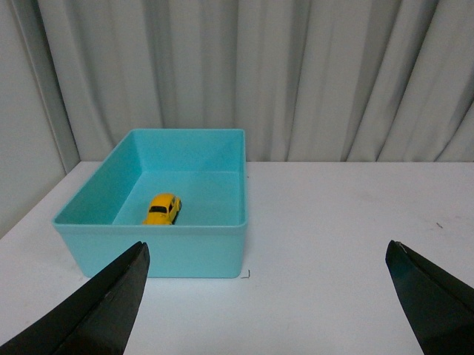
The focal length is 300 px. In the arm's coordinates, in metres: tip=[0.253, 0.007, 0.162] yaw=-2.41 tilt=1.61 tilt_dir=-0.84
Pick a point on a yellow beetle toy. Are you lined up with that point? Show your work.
Yellow beetle toy: at (164, 209)
Spot straight below the gripper: below the picture
Error right in the picture ≈ -0.120 m
Error up in the picture ≈ 0.314 m
Picture right, in the arm's axes = (cos(yaw), sin(yaw)) = (cos(-2.41), sin(-2.41)) = (-0.744, -0.668)
Picture up, in the arm's axes = (-sin(yaw), cos(yaw)) = (0.668, -0.744)
Move = error right · picture right + error up · picture up = -0.120 · (-0.744, -0.668) + 0.314 · (0.668, -0.744) = (0.299, -0.153) m
New position = tip + move = (0.253, 0.007) + (0.299, -0.153) = (0.552, -0.146) m
Length of the move = √(0.299² + (-0.153)²) = 0.336 m
Lined up (within 0.02 m)? 0.336 ≥ 0.02, so no
